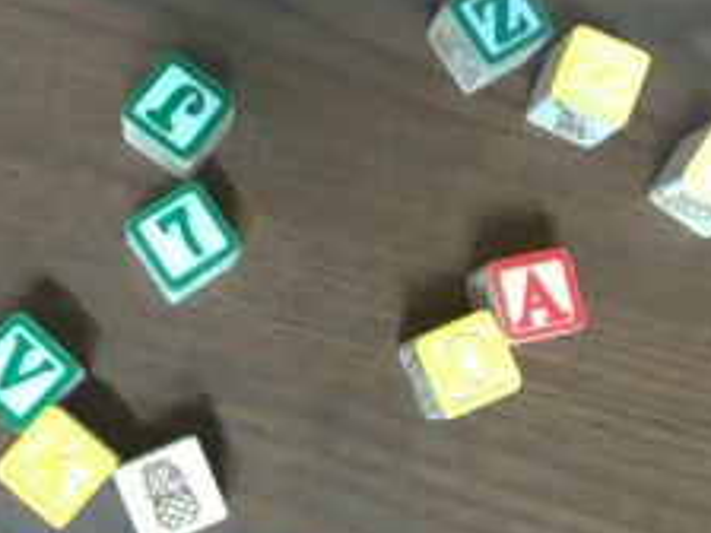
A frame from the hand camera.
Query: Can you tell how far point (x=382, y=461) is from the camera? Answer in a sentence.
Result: It's about 38.2 cm away.
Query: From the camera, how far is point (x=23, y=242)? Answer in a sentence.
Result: It's 37.1 cm away.
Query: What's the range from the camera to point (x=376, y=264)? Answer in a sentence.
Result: I'd say 39.4 cm.
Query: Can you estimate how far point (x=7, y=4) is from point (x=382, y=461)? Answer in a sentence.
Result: It comes to 22.3 cm.
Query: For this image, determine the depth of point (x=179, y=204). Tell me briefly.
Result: Maybe 35.3 cm.
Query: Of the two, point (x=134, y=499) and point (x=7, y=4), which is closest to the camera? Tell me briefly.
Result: Should be point (x=134, y=499).
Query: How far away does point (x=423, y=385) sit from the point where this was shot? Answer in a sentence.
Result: Point (x=423, y=385) sits about 37.2 cm away.
